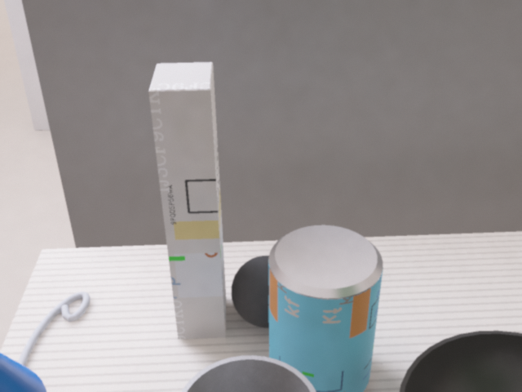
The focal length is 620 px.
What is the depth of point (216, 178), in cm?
41.6
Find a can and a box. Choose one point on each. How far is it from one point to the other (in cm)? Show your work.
Can: pixel (325, 305), depth ~ 37.4 cm
Box: pixel (191, 194), depth ~ 41.5 cm
Gap in the image plane ~ 10.9 cm
Depth gap = 41.5 - 37.4 = 4.1 cm
Distance = sqrt(gap in the image plane**2 + depth gap**2) = sqrt(10.9**2 + 4.1**2) = 11.6 cm
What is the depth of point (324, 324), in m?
0.382
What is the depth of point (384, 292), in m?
0.531
